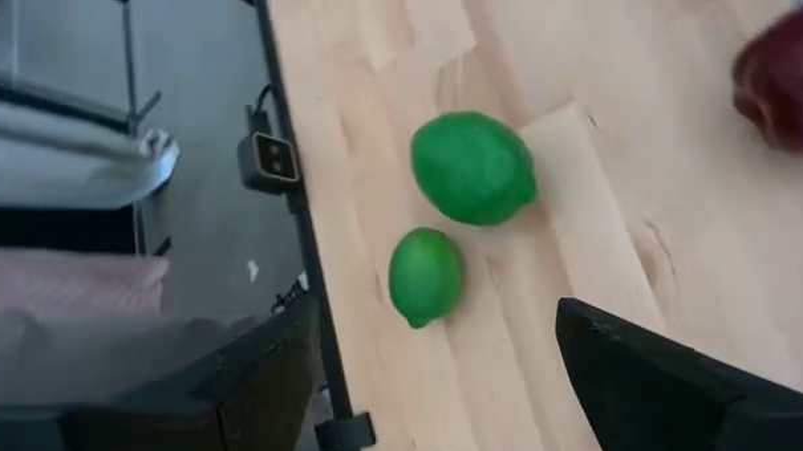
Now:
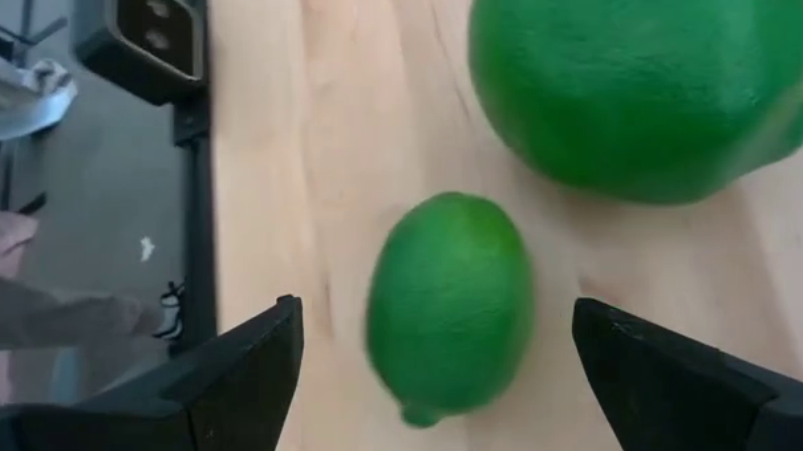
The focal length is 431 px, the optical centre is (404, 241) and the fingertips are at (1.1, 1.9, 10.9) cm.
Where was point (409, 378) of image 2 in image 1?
[406, 307]
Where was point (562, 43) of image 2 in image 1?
[439, 168]
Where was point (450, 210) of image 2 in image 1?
[414, 238]
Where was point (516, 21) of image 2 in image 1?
[424, 159]
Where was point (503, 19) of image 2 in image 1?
[420, 158]
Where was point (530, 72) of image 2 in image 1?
[432, 179]
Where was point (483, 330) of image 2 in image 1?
[431, 286]
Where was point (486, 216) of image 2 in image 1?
[428, 240]
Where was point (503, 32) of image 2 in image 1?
[421, 164]
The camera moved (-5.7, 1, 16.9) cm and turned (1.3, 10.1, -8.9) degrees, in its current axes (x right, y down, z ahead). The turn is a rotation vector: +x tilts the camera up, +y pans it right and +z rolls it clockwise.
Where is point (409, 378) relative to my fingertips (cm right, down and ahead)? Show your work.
In image 1: (406, 307)
Lens distortion: small
Without the rotation = (406, 307) rotated by (-1.3, -10.1, 8.9) degrees = (318, 312)
Disparity in x = 318 - 409 = -91 px
Pixels from centre = 318 - 404 = -86 px
Depth = (focal length × move right - pixels from centre × move ahead) / disparity = (431 × (-5.7) - (-86) × 16.9) / (-91) = (-2456.7 - (-1453.4)) / (-91) = -1003.3 / (-91) = 11.0 cm
Right of the camera = (x - centre x) × depth / focal length = (409 - 404) × 11.0 / 431 = 0.1 cm
Down from the camera = (y - centre y) × depth / focal length = (378 - 241) × 11.0 / 431 = 3.5 cm
From the fingertips = (right, down, depth) - fingertips = (0.1, 3.5, 11.0) - (1.1, 1.9, 10.9) = (-1.0, 1.6, 0.1) cm
Between the fingers? maybe
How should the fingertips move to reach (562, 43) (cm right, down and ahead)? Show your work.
In image 1: (439, 168)
Lens distortion: small
Without the rotation = (439, 168) rotated by (-1.3, -10.1, 8.9) degrees = (373, 178)
Disparity in x = 373 - 562 = -189 px
Pixels from centre = 373 - 404 = -31 px
Depth = (focal length × move right - pixels from centre × move ahead) / disparity = (431 × (-5.7) - (-31) × 16.9) / (-189) = (-2456.7 - (-523.9)) / (-189) = -1932.8 / (-189) = 10.2 cm
Right of the camera = (x - centre x) × depth / focal length = (562 - 404) × 10.2 / 431 = 3.7 cm
Down from the camera = (y - centre y) × depth / focal length = (43 - 241) × 10.2 / 431 = -4.7 cm
From the fingertips = (right, down, depth) - fingertips = (3.7, -4.7, 10.2) - (1.1, 1.9, 10.9) = (2.6, -6.6, -0.7) cm
Between the fingers? no
